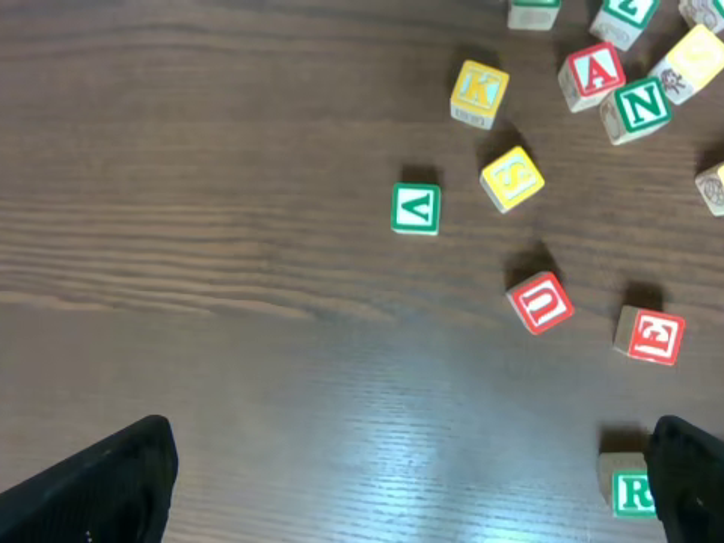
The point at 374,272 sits 352 mm from the camera.
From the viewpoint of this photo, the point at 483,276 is 338 mm away.
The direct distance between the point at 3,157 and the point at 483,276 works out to 381 mm.
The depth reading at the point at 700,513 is 70 mm.
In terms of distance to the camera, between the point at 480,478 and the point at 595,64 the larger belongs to the point at 480,478.
